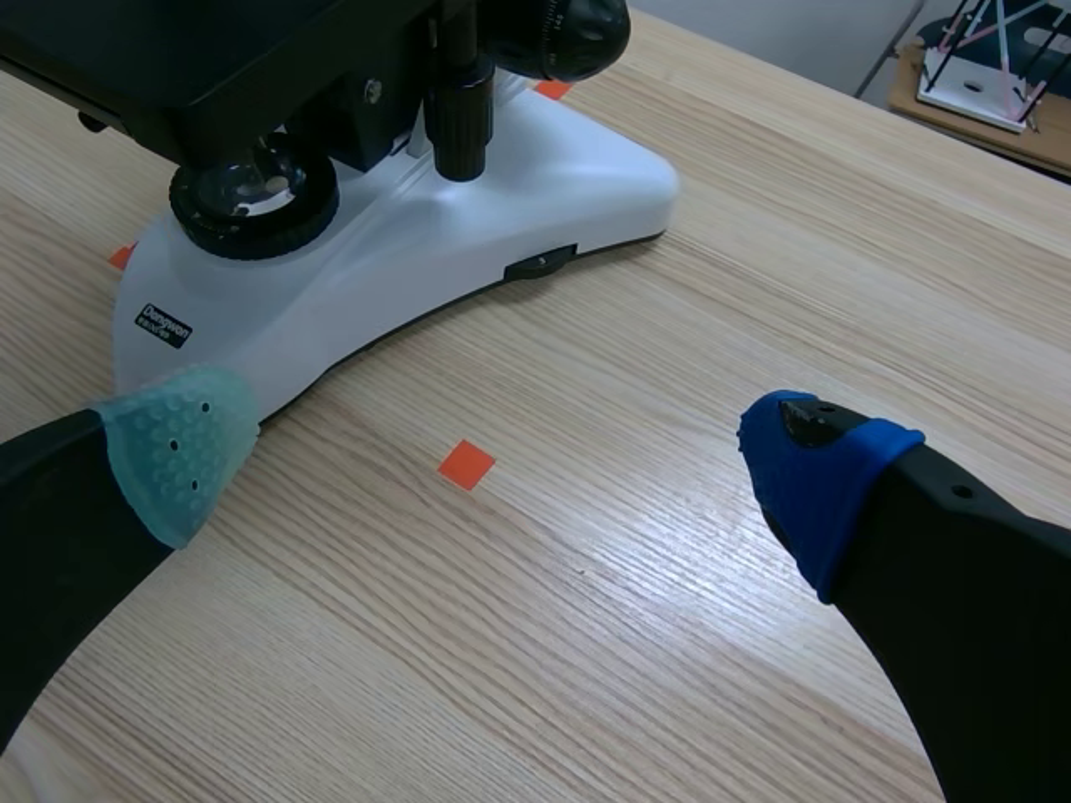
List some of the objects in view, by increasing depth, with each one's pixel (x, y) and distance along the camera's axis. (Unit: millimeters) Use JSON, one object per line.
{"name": "orange square sticker", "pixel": [467, 464], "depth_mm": 299}
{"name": "orange square sticker", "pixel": [553, 89], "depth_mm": 440}

